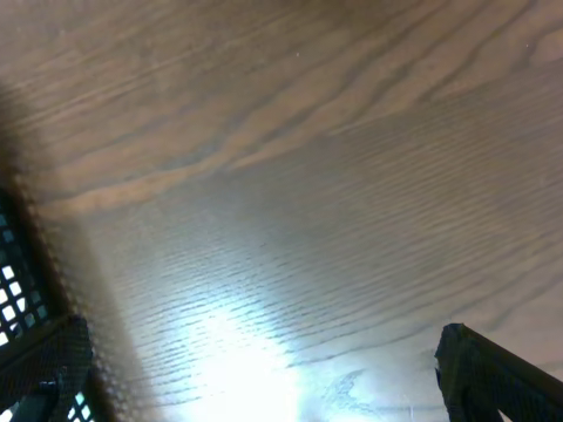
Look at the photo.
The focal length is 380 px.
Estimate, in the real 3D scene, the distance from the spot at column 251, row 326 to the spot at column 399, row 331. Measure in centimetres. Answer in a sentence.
The distance of the spot at column 251, row 326 from the spot at column 399, row 331 is about 11 cm.
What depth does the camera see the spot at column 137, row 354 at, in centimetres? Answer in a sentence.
From the lens, the spot at column 137, row 354 is about 30 cm away.
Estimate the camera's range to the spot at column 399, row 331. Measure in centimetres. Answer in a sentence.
From the viewpoint of this photo, the spot at column 399, row 331 is 30 cm away.
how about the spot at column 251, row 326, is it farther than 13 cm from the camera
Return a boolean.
true
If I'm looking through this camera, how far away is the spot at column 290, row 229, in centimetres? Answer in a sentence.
The range from the camera to the spot at column 290, row 229 is 28 cm.
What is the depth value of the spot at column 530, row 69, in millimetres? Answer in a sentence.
The spot at column 530, row 69 appears at a camera distance of 267 mm.
